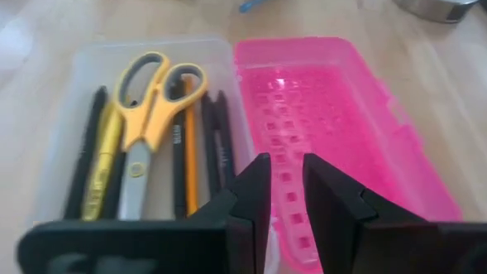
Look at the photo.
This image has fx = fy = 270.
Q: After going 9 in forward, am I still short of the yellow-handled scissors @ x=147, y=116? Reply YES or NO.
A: NO.
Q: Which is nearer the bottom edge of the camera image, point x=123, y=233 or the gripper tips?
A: Point x=123, y=233.
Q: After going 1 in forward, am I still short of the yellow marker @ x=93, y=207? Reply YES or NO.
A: YES.
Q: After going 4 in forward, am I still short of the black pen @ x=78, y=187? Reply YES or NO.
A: NO.
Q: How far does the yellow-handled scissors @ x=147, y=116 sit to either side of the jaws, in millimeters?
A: Left 105 mm.
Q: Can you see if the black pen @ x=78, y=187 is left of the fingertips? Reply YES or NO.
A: YES.
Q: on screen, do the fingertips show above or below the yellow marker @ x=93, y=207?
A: Above.
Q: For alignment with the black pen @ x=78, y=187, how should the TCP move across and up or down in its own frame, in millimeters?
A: Left 138 mm, down 48 mm.
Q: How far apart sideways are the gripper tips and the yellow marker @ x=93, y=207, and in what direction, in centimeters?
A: Left 12.4 cm.
